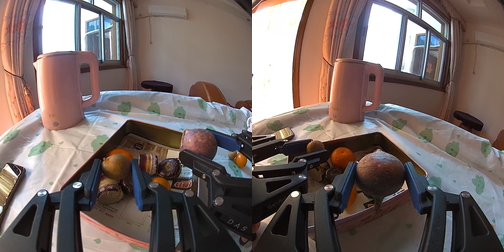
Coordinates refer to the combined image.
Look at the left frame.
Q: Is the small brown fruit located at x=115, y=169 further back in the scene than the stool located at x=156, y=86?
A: No.
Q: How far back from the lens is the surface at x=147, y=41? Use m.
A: Depth: 1.995 meters.
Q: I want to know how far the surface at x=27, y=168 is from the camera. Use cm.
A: The surface at x=27, y=168 sits about 16.2 centimeters away.
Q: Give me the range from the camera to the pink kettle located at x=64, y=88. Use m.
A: That's 0.262 meters.
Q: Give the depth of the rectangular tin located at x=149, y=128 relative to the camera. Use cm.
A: The depth is 24.0 centimeters.
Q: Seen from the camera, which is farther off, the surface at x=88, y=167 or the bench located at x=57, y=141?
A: Probably the bench located at x=57, y=141.
